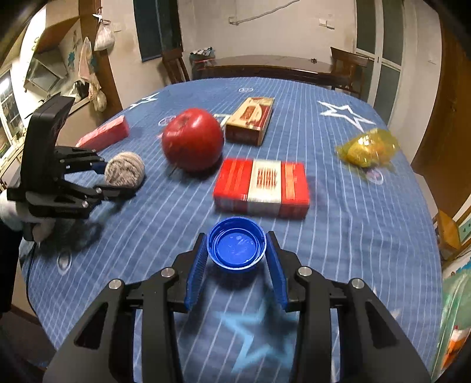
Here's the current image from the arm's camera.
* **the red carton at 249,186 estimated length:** 3.5 inches.
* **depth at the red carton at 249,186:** 6.6 inches.
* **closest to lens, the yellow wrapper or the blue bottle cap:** The blue bottle cap.
